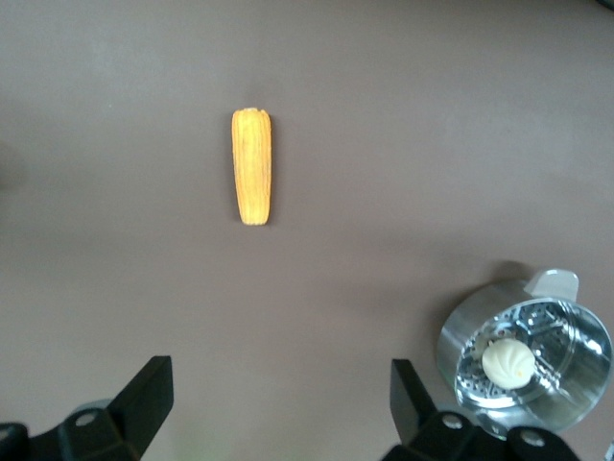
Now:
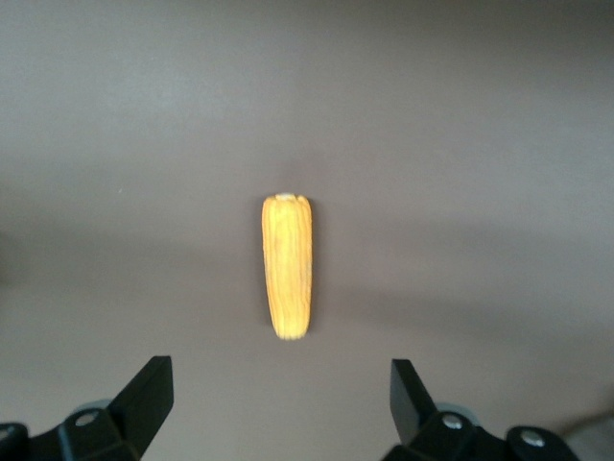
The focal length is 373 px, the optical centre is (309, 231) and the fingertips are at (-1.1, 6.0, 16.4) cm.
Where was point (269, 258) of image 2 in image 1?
[237, 158]
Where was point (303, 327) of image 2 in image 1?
[265, 215]
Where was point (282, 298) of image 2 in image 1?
[248, 189]
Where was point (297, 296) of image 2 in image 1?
[260, 188]
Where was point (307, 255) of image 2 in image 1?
[267, 156]
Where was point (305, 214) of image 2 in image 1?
[266, 123]
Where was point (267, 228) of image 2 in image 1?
[236, 133]
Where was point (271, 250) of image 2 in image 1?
[239, 151]
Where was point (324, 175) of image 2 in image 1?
[281, 96]
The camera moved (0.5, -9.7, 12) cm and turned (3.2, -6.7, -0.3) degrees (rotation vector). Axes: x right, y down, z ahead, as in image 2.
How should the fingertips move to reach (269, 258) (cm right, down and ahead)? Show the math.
Match in image 1: (237, 158)
Lens distortion: small
Without the rotation = (237, 158) rotated by (-3.2, 6.7, 0.3) degrees = (282, 180)
Parallax in y = 180 - 258 = -78 px
Pixels from centre = 180 - 231 = -51 px
Depth = (focal length × move down - pixels from centre × move ahead) / parallax = (373 × (-9.7) - (-51) × 12) / (-78) = (-3618.1 - (-612)) / (-78) = -3006.1 / (-78) = 38.5 cm
Right of the camera = (x - centre x) × depth / focal length = (269 - 309) × 38.5 / 373 = -4.1 cm
Down from the camera = (y - centre y) × depth / focal length = (258 - 231) × 38.5 / 373 = 2.8 cm
Offset = (right, down, depth) - fingertips = (-4.1, 2.8, 38.5) - (-1.1, 6.0, 16.4) = (-3.0, -3.2, 22.1) cm
If I closed now, would that point be between the fingertips? no
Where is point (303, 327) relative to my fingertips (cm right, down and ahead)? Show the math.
Match in image 1: (265, 215)
Lens distortion: small
Without the rotation = (265, 215) rotated by (-3.2, 6.7, 0.3) degrees = (309, 236)
Parallax in y = 236 - 327 = -91 px
Pixels from centre = 236 - 231 = 5 px
Depth = (focal length × move down - pixels from centre × move ahead) / parallax = (373 × (-9.7) - 5 × 12) / (-91) = (-3618.1 - 60) / (-91) = -3678.1 / (-91) = 40.4 cm
Right of the camera = (x - centre x) × depth / focal length = (303 - 309) × 40.4 / 373 = -0.6 cm
Down from the camera = (y - centre y) × depth / focal length = (327 - 231) × 40.4 / 373 = 10.4 cm
Offset = (right, down, depth) - fingertips = (-0.6, 10.4, 40.4) - (-1.1, 6.0, 16.4) = (0.5, 4.4, 24.0) cm
If I closed now, would that point be between the fingertips? no
